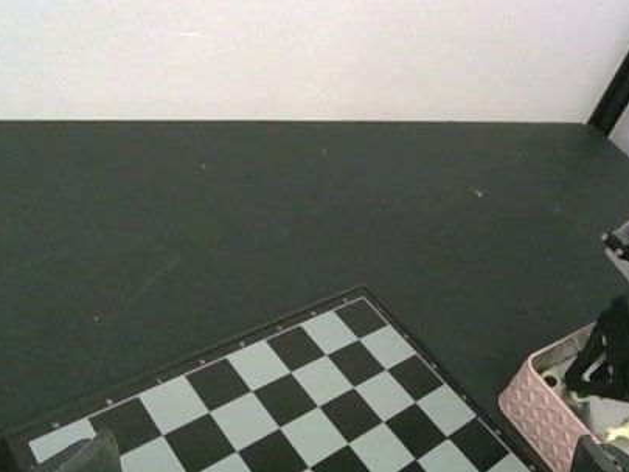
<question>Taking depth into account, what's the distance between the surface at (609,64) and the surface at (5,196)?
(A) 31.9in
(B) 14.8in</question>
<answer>(A)</answer>
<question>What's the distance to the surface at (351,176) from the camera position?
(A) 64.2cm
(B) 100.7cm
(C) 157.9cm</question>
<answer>(A)</answer>
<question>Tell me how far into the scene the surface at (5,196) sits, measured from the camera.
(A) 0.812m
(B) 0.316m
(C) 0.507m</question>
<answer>(C)</answer>
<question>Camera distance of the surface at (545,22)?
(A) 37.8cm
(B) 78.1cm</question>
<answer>(B)</answer>
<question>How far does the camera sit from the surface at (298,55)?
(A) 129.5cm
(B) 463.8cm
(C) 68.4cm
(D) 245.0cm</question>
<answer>(C)</answer>
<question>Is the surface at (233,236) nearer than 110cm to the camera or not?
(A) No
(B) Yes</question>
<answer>(B)</answer>
